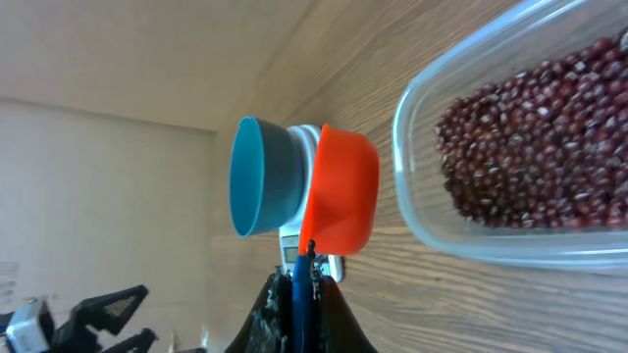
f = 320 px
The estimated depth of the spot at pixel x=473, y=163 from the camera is 20.8 cm.
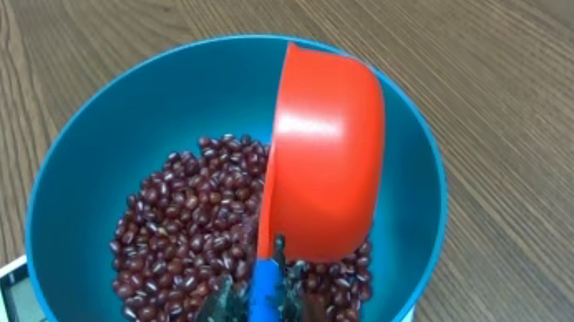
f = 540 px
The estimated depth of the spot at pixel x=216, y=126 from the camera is 29.5 cm.
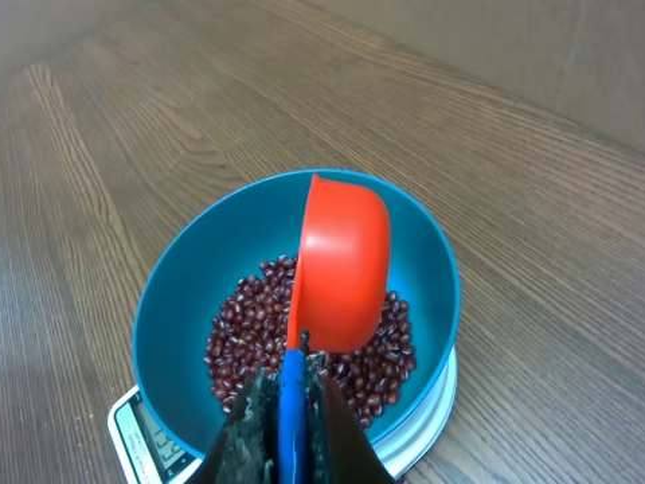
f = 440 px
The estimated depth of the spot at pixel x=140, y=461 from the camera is 26.9 cm.
